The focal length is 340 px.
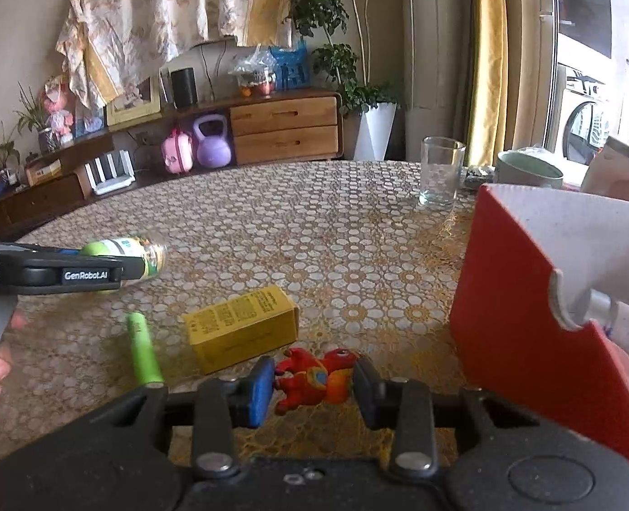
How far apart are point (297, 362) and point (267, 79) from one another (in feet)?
5.358

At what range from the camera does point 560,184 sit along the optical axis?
0.295 m

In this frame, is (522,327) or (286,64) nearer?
(522,327)

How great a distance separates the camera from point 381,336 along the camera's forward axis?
22.9 cm

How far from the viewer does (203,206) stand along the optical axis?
430 mm

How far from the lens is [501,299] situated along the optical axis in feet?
0.496

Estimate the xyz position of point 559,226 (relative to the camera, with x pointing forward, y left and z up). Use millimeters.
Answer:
(184, -164, 23)

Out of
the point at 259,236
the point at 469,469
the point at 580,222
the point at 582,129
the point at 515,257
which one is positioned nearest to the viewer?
the point at 469,469

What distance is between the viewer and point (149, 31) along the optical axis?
1270 mm

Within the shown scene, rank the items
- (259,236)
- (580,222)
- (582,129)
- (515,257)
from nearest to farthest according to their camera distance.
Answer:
(515,257) < (580,222) < (259,236) < (582,129)

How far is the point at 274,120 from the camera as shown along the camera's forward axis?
1463mm

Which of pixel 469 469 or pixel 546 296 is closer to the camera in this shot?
pixel 469 469

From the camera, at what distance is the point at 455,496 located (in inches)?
1.64

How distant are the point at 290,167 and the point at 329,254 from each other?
0.257 m

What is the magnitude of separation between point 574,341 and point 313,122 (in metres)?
1.558

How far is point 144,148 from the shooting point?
5.359ft

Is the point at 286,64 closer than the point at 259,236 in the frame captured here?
No

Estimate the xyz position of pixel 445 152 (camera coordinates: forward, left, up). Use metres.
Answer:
(0.353, -0.148, 0.119)

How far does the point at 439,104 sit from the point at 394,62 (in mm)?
339

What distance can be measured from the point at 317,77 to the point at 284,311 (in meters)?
1.715

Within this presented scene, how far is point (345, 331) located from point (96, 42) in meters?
1.901

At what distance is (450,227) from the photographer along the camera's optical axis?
0.351 meters

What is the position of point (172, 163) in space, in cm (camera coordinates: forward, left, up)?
(148.4, 67.5, 45.3)
